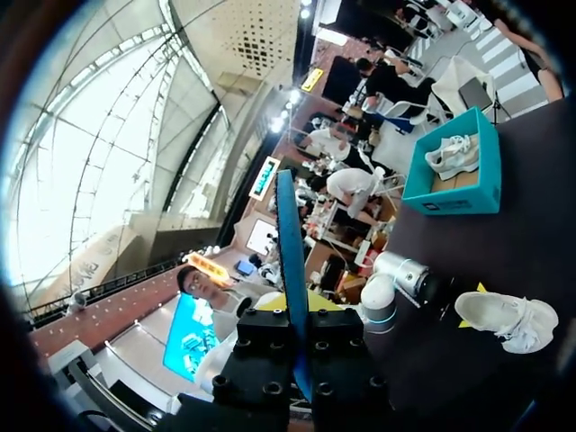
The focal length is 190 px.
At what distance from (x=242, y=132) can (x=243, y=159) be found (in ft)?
4.153

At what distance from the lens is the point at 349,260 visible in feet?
8.582

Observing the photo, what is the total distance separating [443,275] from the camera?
45.2 cm

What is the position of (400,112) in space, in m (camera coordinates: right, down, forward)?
(1.048, -1.142, 1.553)

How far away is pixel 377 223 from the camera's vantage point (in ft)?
8.215

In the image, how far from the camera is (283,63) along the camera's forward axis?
4401 millimetres

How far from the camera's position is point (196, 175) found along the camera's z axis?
5.312 m

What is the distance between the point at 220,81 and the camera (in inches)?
173.02

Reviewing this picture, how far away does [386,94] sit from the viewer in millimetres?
1545

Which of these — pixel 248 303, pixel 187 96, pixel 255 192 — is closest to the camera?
pixel 248 303

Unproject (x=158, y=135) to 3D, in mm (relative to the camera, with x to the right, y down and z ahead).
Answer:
(-3483, -2105, 3304)

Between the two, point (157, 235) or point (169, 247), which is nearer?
point (157, 235)

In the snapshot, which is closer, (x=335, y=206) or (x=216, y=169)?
(x=335, y=206)

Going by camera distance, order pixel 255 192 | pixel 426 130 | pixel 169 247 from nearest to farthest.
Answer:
1. pixel 426 130
2. pixel 169 247
3. pixel 255 192

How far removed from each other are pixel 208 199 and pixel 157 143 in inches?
118.42

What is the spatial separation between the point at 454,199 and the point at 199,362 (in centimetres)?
201.0

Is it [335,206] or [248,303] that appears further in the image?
[335,206]

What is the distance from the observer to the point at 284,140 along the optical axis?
21.843 ft

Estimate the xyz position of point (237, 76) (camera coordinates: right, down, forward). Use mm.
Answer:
(-2057, -4639, 4518)

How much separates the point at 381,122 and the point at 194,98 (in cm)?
511.9

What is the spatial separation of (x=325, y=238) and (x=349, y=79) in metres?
5.096

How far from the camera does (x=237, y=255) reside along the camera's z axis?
7132 millimetres

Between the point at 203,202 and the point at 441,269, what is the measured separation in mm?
6805
